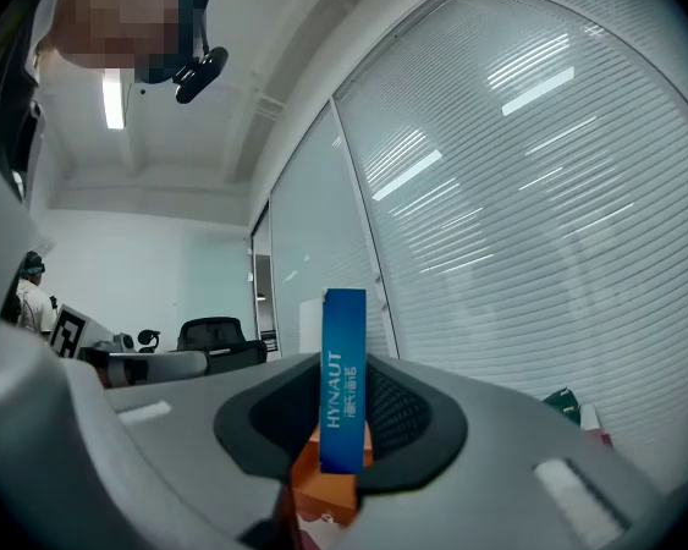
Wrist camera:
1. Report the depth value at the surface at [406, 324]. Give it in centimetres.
55.2 cm.
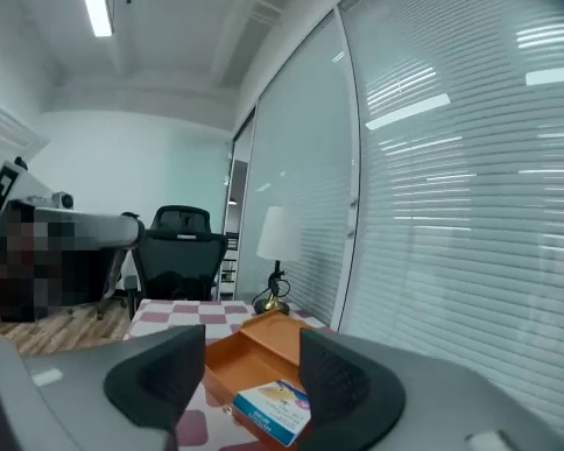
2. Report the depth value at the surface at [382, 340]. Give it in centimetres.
40.6 cm.
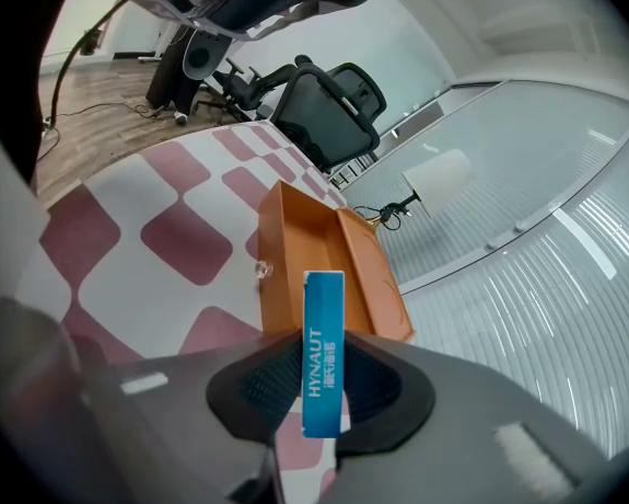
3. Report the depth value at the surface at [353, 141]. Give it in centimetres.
72.7 cm.
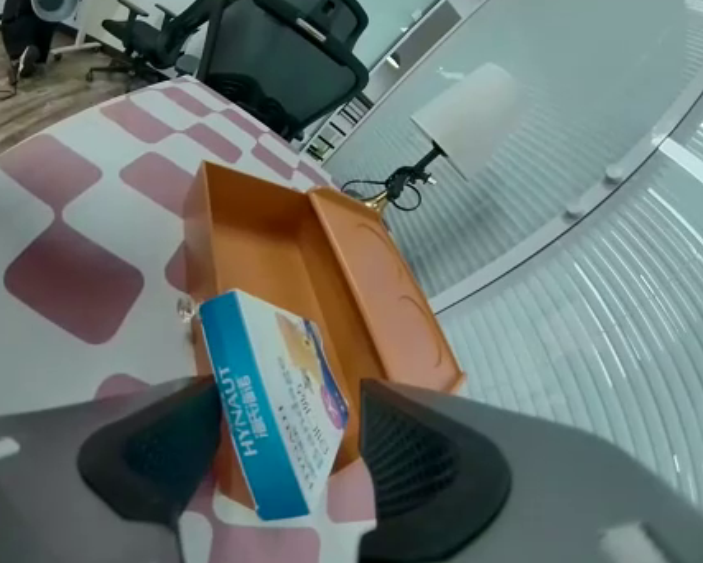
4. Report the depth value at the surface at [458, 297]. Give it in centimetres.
46.8 cm.
